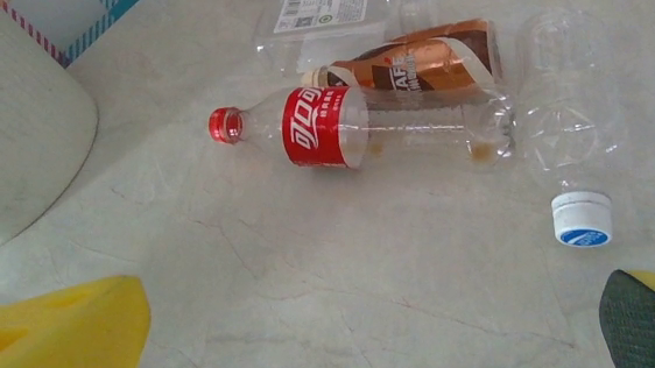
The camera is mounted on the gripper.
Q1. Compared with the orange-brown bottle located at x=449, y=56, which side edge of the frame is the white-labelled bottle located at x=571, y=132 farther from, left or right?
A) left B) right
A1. A) left

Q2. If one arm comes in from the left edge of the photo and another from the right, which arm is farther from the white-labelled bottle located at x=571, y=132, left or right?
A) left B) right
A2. A) left

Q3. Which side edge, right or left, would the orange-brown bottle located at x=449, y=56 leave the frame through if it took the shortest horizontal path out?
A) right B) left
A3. A) right

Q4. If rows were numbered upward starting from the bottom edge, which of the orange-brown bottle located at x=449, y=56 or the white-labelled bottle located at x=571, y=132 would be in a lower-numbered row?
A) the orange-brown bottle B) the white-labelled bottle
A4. B) the white-labelled bottle

